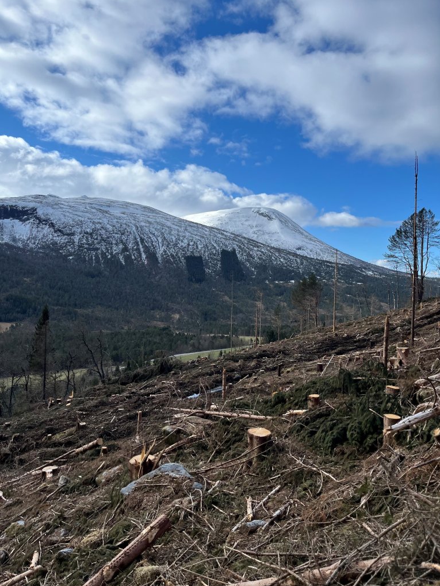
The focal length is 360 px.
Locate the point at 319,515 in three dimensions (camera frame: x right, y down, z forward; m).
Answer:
(1.10, 2.47, 4.03)

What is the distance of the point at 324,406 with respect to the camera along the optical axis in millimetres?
6808

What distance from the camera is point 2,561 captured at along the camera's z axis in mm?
5028

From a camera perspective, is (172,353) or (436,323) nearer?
(436,323)

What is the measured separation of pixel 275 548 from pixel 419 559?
4.90 ft

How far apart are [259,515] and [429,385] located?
12.1 ft

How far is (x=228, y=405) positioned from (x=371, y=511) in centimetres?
554

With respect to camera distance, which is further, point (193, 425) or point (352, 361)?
point (352, 361)

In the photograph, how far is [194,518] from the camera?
4566mm

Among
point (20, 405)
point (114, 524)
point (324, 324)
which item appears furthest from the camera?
point (324, 324)

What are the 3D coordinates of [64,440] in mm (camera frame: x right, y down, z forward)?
(-4839, 4615, 11365)

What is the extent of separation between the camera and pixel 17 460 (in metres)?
10.5

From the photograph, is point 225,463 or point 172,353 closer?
point 225,463

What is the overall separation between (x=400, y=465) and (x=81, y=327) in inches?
1741

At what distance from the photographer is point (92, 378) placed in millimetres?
42936

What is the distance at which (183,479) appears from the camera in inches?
213

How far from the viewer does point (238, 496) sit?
5039 mm

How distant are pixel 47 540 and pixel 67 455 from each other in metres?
5.23

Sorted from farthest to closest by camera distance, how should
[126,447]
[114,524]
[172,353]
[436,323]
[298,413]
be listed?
[172,353] > [436,323] > [126,447] > [298,413] > [114,524]

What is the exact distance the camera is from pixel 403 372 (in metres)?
7.84

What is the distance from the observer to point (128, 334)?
77.2 metres

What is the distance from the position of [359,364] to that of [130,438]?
7142mm

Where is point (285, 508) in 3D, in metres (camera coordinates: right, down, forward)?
(0.80, 2.64, 4.46)
